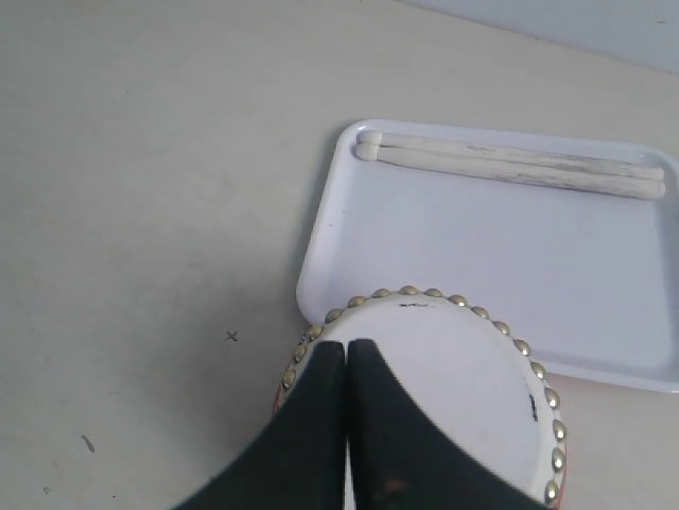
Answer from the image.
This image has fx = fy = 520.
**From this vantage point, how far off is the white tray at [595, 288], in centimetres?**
The camera is 36.1 centimetres from the white tray at [595, 288].

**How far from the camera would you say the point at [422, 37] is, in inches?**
Approximately 20.4 inches.

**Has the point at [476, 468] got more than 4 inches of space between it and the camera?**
no

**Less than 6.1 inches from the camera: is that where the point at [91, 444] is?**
no

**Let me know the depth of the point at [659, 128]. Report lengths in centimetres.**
The point at [659, 128] sits about 43.6 centimetres away.

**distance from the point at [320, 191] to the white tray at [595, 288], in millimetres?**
Just about 213 millimetres.

